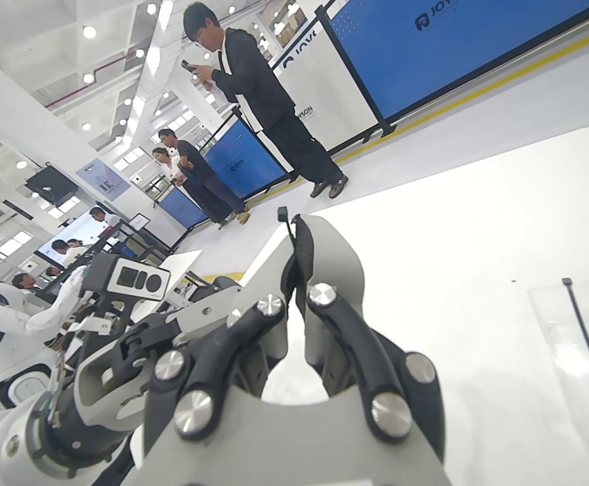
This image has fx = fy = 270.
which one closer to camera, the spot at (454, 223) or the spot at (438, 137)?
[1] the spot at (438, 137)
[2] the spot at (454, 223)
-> 2
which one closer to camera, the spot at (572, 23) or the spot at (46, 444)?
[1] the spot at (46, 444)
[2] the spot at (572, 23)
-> 1
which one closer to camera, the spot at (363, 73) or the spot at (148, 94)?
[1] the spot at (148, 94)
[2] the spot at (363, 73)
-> 2
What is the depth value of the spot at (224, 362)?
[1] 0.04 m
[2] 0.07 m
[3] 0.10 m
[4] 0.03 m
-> 2
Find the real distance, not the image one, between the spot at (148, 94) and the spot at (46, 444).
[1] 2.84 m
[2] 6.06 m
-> 2
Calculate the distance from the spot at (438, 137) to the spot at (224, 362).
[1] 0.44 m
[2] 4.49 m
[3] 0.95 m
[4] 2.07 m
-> 4
